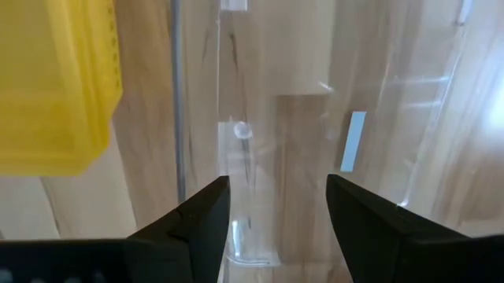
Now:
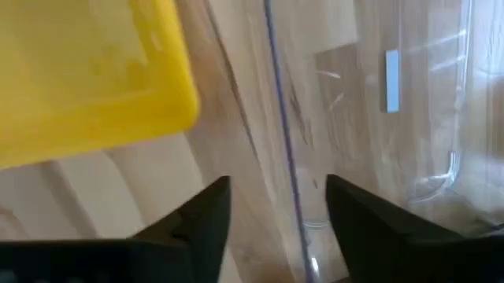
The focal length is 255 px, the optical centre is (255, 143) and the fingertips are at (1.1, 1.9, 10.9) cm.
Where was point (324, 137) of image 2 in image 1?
[269, 182]
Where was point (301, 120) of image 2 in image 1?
[248, 160]
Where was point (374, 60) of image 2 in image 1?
[338, 117]
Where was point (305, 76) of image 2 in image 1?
[262, 115]
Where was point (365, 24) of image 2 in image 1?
[339, 80]
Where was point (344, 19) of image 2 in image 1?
[317, 69]
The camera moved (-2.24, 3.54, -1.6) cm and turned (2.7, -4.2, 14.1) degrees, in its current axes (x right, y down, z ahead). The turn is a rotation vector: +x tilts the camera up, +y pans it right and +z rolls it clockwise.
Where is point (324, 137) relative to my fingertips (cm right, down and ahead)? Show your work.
Match in image 1: (269, 182)
Lens distortion: small
Corrected for the turn = (269, 182) rotated by (-2.7, 4.2, -14.1) degrees = (299, 188)
Shift in y = 188 − 137 = 51 px
Pixels from centre = 188 − 143 = 45 px
Depth = (focal length × move down − pixels from centre × move ahead) ÷ shift = (255 × 3.54 − 45 × (-1.6)) ÷ 51 = (902.7 − (-72)) ÷ 51 = 974.7 ÷ 51 = 19.1 cm
Right of the camera = (x − centre x) × depth ÷ focal length = (324 − 255) × 19.1 ÷ 255 = 5.2 cm
Down from the camera = (y − centre y) × depth ÷ focal length = (137 − 143) × 19.1 ÷ 255 = -0.4 cm
Offset = (right, down, depth) − fingertips = (5.2, -0.4, 19.1) − (1.1, 1.9, 10.9) = (4.1, -2.3, 8.2) cm
Would closing now pinch that exact spot? no
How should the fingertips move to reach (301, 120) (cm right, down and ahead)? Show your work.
Match in image 1: (248, 160)
Lens distortion: small
Corrected for the turn = (248, 160) rotated by (-2.7, 4.2, -14.1) degrees = (272, 171)
Shift in y = 171 − 120 = 51 px
Pixels from centre = 171 − 143 = 28 px
Depth = (focal length × move down − pixels from centre × move ahead) ÷ shift = (255 × 3.54 − 28 × (-1.6)) ÷ 51 = (902.7 − (-44.8)) ÷ 51 = 947.5 ÷ 51 = 18.6 cm
Right of the camera = (x − centre x) × depth ÷ focal length = (301 − 255) × 18.6 ÷ 255 = 3.4 cm
Down from the camera = (y − centre y) × depth ÷ focal length = (120 − 143) × 18.6 ÷ 255 = -1.7 cm
Offset = (right, down, depth) − fingertips = (3.4, -1.7, 18.6) − (1.1, 1.9, 10.9) = (2.3, -3.6, 7.7) cm
Would closing now pinch that exact spot? no
